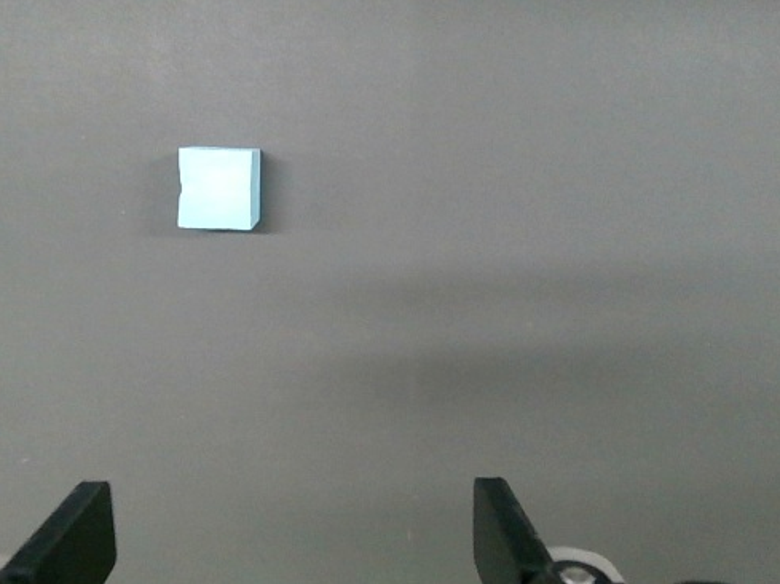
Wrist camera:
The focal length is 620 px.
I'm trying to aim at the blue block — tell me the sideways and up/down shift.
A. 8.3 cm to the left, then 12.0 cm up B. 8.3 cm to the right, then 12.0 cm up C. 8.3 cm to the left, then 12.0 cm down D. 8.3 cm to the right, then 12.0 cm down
A

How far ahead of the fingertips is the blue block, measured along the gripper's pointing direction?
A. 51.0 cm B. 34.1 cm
B

